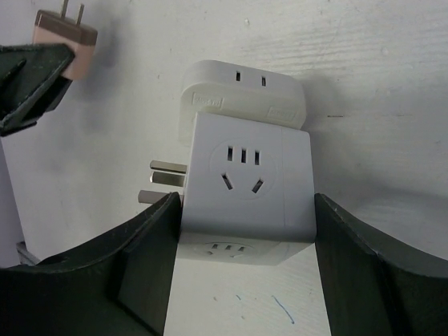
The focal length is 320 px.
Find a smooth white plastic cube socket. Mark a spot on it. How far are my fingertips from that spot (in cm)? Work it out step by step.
Where the fingertips would meet: at (247, 201), depth ≈ 14.9 cm
Smooth white plastic cube socket: at (249, 204), depth ≈ 13.0 cm
Forward = object depth − fingertip depth = 13.0 − 14.9 = -1.9 cm
Right of the fingertips ≈ 0.1 cm
Down from the fingertips ≈ -0.1 cm
Straight-line distance = √(forward² + right² + down²) = √((-1.9)² + 0.1² + (-0.1)²) = 1.9 cm
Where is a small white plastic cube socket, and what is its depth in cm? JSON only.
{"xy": [217, 87], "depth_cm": 14.3}
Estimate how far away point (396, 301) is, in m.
0.064
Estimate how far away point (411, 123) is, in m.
0.149
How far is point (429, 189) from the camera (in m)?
0.150
